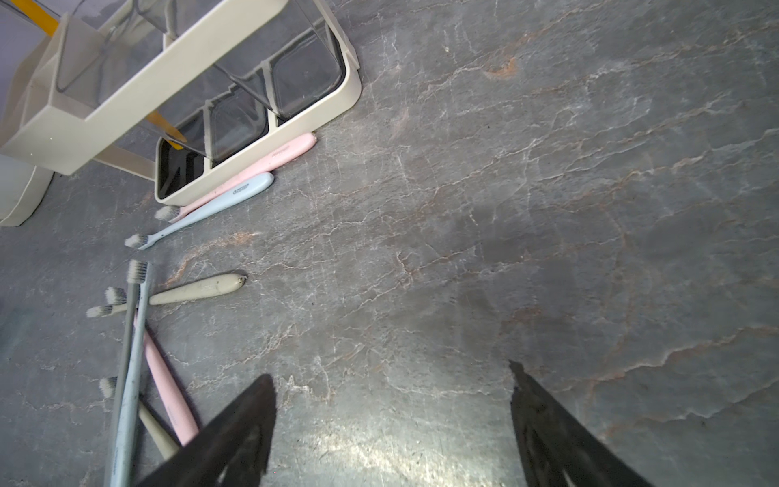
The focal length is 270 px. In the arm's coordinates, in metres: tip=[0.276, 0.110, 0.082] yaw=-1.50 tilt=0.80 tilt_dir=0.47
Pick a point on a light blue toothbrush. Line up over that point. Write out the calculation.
Light blue toothbrush: at (211, 209)
Where the gripper would land: (438, 362)
Error right in the picture ≈ -0.209 m
Error up in the picture ≈ 0.112 m
Picture right, in the arm's axes = (cos(yaw), sin(yaw)) = (cos(-1.50), sin(-1.50)) = (0.071, -0.997)
Picture up, in the arm's axes = (-sin(yaw), cos(yaw)) = (0.997, 0.071)
Move = error right × picture right + error up × picture up = -0.209 × (0.071, -0.997) + 0.112 × (0.997, 0.071) = (0.097, 0.216) m
New position = tip + move = (0.276, 0.110) + (0.097, 0.216) = (0.373, 0.326) m
Distance to move = √(0.097² + 0.216²) = 0.237 m
Lined up before moving (within 0.02 m)? 0.237 ≥ 0.02, so no
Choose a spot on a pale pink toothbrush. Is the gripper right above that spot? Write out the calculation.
Pale pink toothbrush: at (269, 158)
Where the gripper would land: (438, 362)
Error right in the picture ≈ -0.141 m
Error up in the picture ≈ 0.147 m
Picture right, in the arm's axes = (cos(yaw), sin(yaw)) = (cos(-1.50), sin(-1.50)) = (0.071, -0.997)
Picture up, in the arm's axes = (-sin(yaw), cos(yaw)) = (0.997, 0.071)
Move = error right × picture right + error up × picture up = -0.141 × (0.071, -0.997) + 0.147 × (0.997, 0.071) = (0.137, 0.151) m
New position = tip + move = (0.276, 0.110) + (0.137, 0.151) = (0.413, 0.261) m
Distance to move = √(0.137² + 0.151²) = 0.204 m
Lined up (within 0.02 m)? 0.204 ≥ 0.02, so no
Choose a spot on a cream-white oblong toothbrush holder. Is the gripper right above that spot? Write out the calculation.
Cream-white oblong toothbrush holder: at (312, 119)
Where the gripper would land: (438, 362)
Error right in the picture ≈ -0.094 m
Error up in the picture ≈ 0.168 m
Picture right, in the arm's axes = (cos(yaw), sin(yaw)) = (cos(-1.50), sin(-1.50)) = (0.071, -0.997)
Picture up, in the arm's axes = (-sin(yaw), cos(yaw)) = (0.997, 0.071)
Move = error right × picture right + error up × picture up = -0.094 × (0.071, -0.997) + 0.168 × (0.997, 0.071) = (0.161, 0.106) m
New position = tip + move = (0.276, 0.110) + (0.161, 0.106) = (0.437, 0.216) m
Distance to move = √(0.161² + 0.106²) = 0.193 m
Lined up (within 0.02 m)? 0.193 ≥ 0.02, so no
